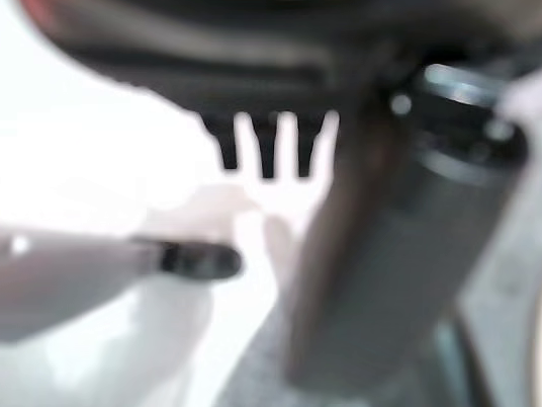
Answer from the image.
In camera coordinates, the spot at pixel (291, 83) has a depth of 5 cm.
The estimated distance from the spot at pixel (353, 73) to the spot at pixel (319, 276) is 4 cm.
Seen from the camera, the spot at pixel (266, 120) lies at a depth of 16 cm.
